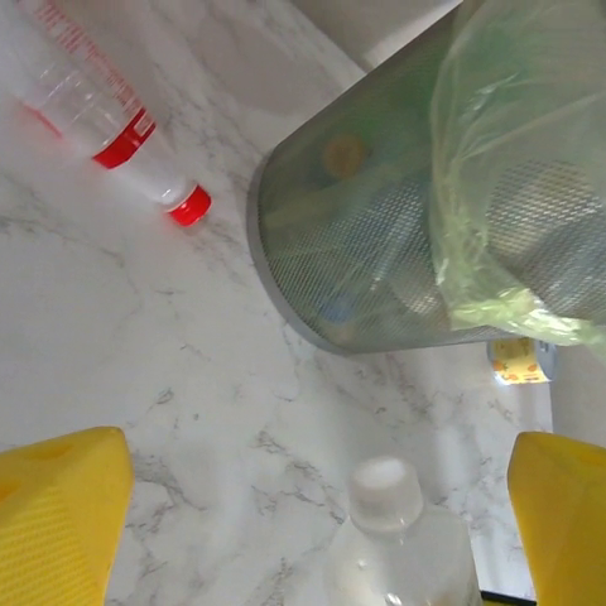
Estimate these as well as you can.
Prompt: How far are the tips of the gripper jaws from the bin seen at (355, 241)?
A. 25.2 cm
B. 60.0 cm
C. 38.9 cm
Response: A

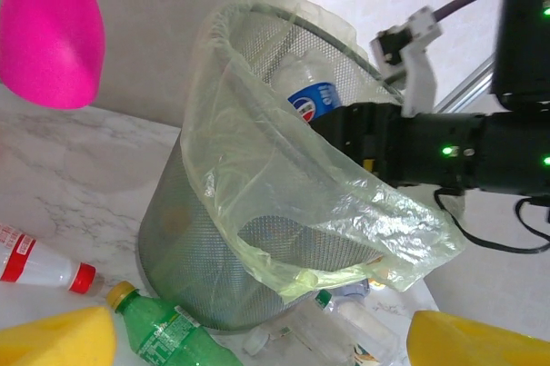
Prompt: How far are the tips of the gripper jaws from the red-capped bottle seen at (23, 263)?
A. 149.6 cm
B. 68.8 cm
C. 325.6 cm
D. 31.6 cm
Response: D

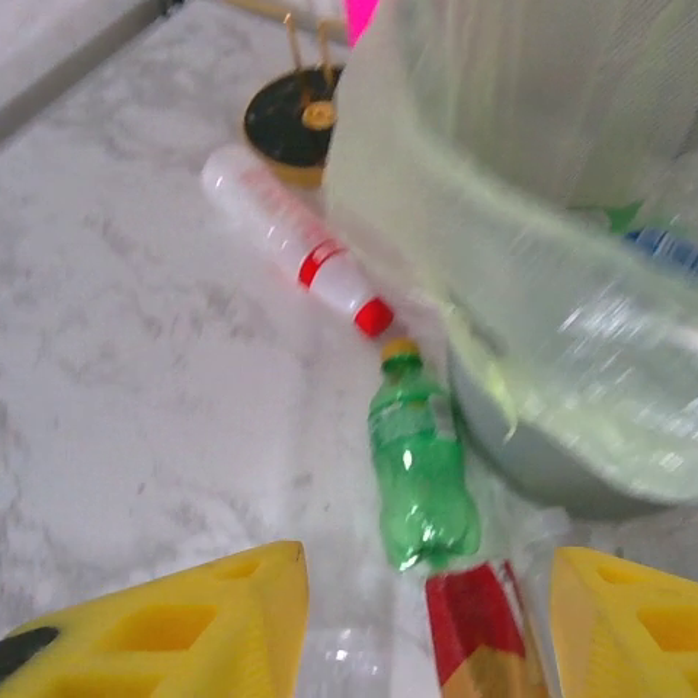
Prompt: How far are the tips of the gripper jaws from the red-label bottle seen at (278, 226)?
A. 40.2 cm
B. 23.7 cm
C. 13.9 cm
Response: A

